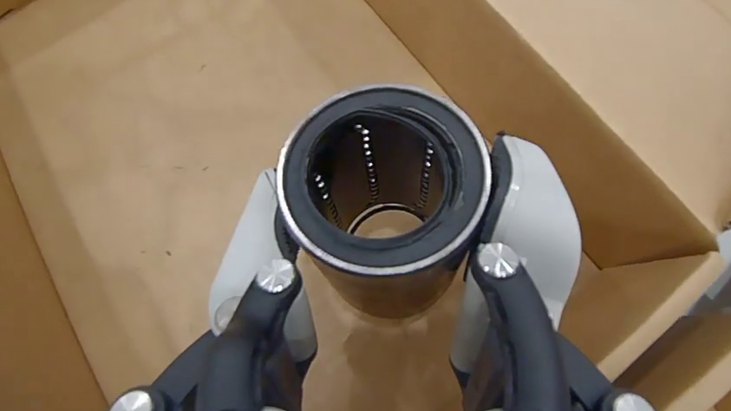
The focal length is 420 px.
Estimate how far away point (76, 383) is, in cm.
15.7
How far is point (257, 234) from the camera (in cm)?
10.0
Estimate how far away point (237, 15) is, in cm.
22.7
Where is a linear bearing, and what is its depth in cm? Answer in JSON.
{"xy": [390, 271], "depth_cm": 9.3}
